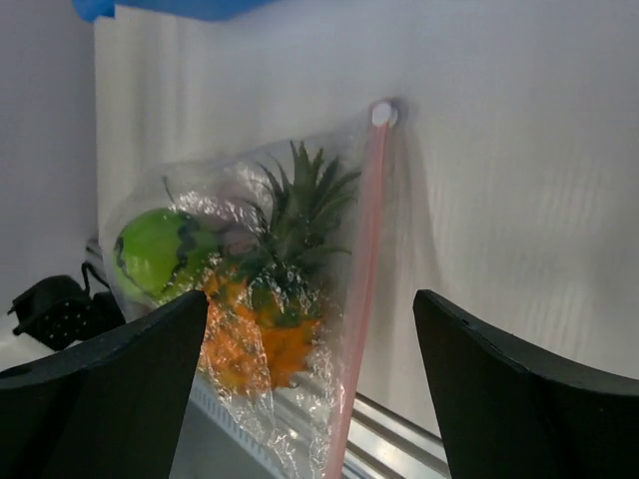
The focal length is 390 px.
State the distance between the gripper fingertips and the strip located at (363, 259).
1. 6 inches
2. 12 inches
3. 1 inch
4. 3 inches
1
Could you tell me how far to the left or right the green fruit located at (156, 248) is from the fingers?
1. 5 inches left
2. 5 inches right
1
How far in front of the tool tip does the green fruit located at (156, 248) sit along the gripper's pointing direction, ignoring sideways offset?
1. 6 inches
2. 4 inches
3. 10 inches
2
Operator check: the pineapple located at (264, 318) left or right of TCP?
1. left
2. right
1
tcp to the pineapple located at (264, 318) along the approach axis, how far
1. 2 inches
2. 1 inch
1
